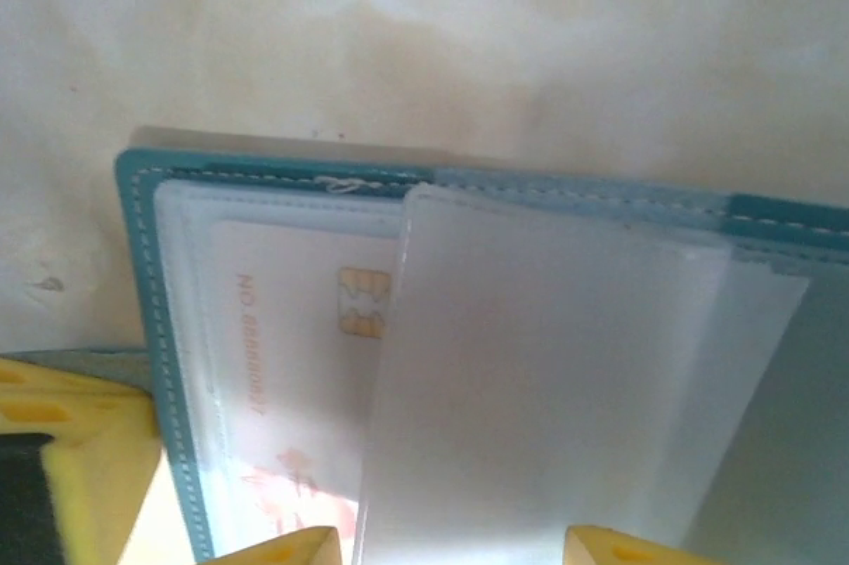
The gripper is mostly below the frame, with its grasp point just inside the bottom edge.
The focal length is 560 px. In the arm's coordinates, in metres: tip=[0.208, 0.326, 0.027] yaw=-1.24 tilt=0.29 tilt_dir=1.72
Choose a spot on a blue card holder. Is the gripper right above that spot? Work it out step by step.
Blue card holder: pixel (801, 505)
Spot straight below the gripper: (469, 512)
Error right in the picture ≈ 0.055 m
Error up in the picture ≈ 0.009 m
Picture right, in the arm's axes = (cos(yaw), sin(yaw)) = (cos(-1.24), sin(-1.24)) = (0.325, -0.946)
Picture up, in the arm's axes = (-sin(yaw), cos(yaw)) = (0.946, 0.325)
Move = error right × picture right + error up × picture up = 0.055 × (0.325, -0.946) + 0.009 × (0.946, 0.325) = (0.026, -0.049) m
New position = tip + move = (0.208, 0.326) + (0.026, -0.049) = (0.234, 0.277) m
Length of the move = √(0.026² + (-0.049)²) = 0.055 m
Lined up (within 0.02 m)? 0.055 ≥ 0.02, so no
